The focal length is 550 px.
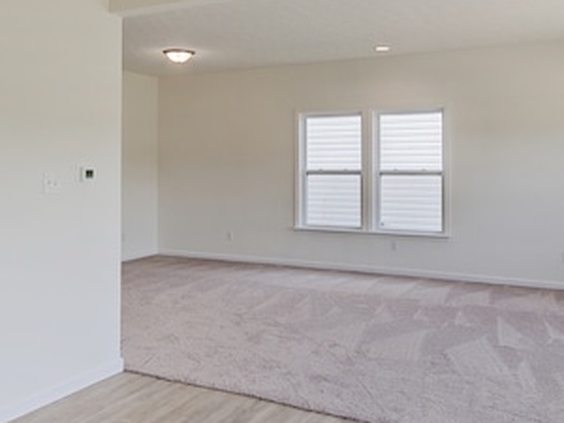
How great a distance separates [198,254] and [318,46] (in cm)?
359

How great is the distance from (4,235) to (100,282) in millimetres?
760

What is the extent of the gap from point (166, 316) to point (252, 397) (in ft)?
6.06

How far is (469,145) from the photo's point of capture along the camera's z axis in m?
6.13

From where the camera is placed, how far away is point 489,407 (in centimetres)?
318

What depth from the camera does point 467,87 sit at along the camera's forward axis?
19.9ft

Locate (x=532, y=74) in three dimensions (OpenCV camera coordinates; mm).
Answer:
(2679, -1477, 5732)

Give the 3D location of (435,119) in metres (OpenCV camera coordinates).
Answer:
(1.79, -1.09, 6.36)

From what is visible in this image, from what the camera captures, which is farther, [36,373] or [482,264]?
[482,264]

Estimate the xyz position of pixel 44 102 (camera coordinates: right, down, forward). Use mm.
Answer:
(-1351, -633, 3141)

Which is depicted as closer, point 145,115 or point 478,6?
point 478,6

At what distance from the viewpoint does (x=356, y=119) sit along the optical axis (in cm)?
683

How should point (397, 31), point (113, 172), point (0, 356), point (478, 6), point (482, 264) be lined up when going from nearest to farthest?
point (0, 356)
point (113, 172)
point (478, 6)
point (397, 31)
point (482, 264)

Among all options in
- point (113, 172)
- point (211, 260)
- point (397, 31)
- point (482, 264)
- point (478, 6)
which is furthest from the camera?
point (211, 260)

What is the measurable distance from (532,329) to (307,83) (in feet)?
13.0

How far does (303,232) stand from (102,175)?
4.00 meters

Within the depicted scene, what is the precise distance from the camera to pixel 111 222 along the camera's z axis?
3.67 meters

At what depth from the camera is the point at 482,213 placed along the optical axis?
6.15 meters

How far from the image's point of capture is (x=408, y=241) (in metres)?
6.60

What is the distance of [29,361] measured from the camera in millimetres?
3213

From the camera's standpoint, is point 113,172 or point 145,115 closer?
point 113,172

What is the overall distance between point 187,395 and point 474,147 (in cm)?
423

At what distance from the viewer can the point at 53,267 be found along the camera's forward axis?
10.8 ft
